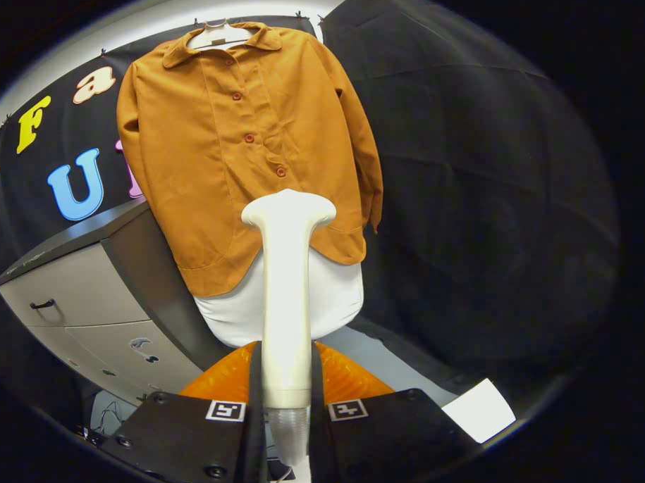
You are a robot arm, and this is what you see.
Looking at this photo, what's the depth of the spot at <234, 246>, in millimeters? 373
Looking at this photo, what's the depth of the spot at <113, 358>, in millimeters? 268
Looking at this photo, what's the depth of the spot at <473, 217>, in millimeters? 565
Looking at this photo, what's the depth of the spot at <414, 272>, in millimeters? 855
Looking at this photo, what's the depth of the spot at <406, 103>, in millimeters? 580
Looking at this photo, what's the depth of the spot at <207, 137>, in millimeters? 296
